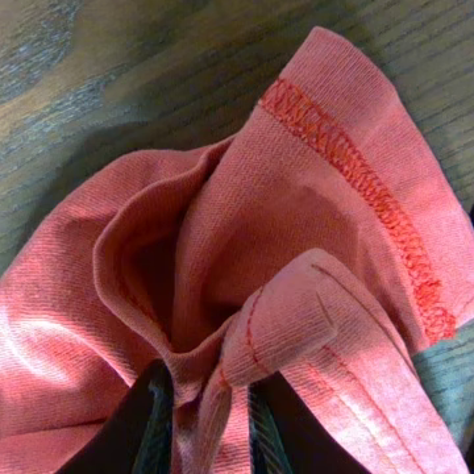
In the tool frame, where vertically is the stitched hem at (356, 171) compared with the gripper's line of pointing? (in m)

0.044 meters up

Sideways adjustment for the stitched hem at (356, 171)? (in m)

0.034 meters to the right

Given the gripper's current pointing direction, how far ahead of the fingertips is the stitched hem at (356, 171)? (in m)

0.024 meters

